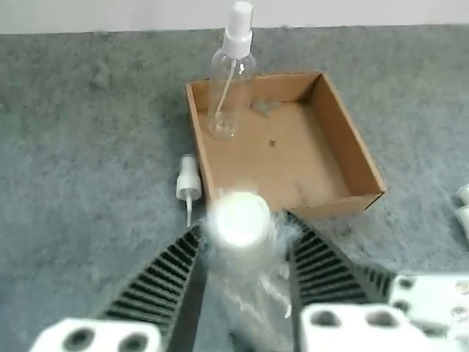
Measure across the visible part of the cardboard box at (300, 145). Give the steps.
True size ≈ 18.9 cm
Opposite edges: (197, 154), (363, 141)
Size in the image = sqrt((363 - 197)^2 + (154 - 141)^2) = 167 px
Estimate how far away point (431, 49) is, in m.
0.55
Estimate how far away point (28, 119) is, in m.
0.41
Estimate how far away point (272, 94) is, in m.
0.45
